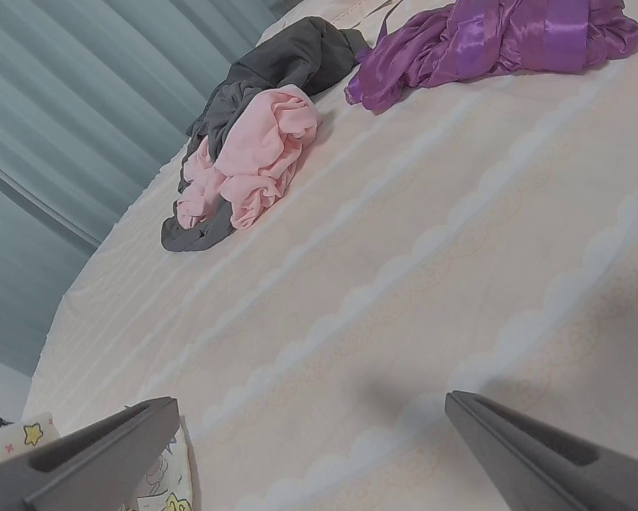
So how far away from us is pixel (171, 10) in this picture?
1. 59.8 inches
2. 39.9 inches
2.
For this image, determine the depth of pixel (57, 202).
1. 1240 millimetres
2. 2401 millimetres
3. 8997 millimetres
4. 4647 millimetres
1.
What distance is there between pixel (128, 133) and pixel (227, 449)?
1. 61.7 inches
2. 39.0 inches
1.
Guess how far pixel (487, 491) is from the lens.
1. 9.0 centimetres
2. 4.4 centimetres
1.
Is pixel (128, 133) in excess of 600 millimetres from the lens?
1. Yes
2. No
1.
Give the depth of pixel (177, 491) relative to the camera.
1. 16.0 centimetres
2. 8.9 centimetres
1.
